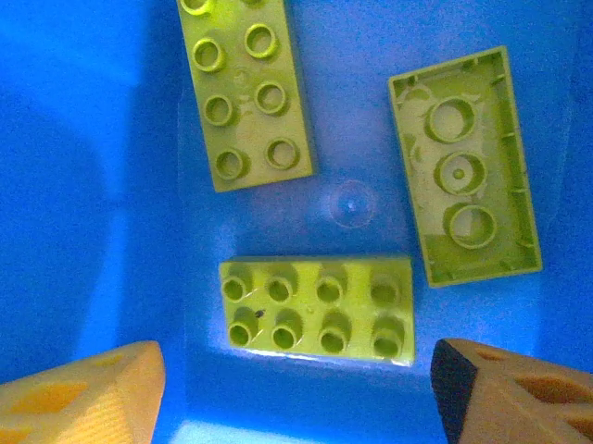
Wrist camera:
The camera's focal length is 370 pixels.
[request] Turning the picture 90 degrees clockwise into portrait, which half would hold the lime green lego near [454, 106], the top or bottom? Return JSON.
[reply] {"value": "bottom"}
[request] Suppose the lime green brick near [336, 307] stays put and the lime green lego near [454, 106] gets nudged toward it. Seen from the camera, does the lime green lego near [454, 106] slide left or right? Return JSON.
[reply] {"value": "left"}
